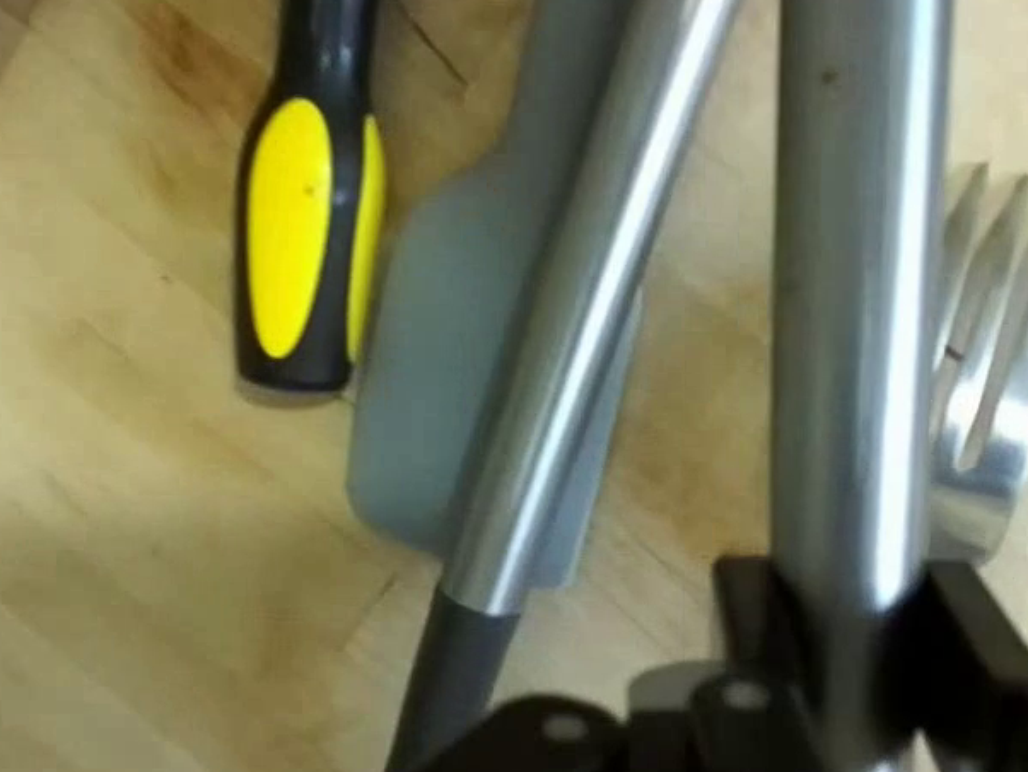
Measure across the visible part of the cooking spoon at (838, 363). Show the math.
True size ≈ 1.9 cm
Opposite edges: (774, 361), (933, 366)
Apparent size = √((933 − 774)² + (366 − 361)²) = 159 px
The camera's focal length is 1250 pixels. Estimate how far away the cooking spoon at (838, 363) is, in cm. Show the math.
Depth = focal length × true size ÷ apparent size = 1250 × 1.9 ÷ 159 = 14.9 cm
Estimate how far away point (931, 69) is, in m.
0.143
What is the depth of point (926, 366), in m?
0.153
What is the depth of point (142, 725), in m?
0.292
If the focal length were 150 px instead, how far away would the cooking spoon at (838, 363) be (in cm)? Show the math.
Depth = focal length × true size ÷ apparent size = 150 × 1.9 ÷ 159 = 1.8 cm
